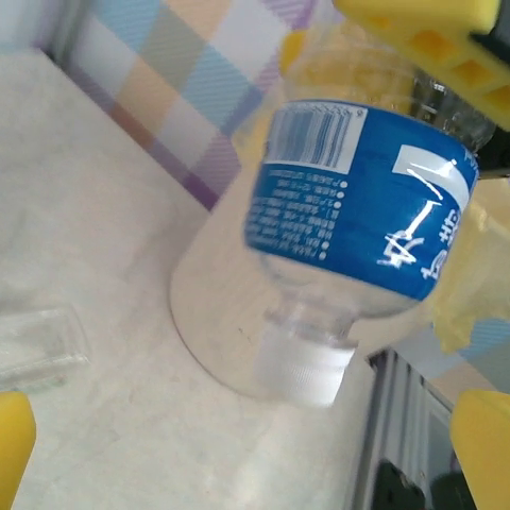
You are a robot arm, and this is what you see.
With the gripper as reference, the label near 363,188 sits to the right.
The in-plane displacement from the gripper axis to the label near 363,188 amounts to 3.3 centimeters right and 4.0 centimeters up.
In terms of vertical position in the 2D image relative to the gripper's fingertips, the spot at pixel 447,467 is further down.
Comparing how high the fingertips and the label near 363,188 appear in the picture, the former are lower.
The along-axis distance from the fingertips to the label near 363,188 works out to 4.0 centimeters.
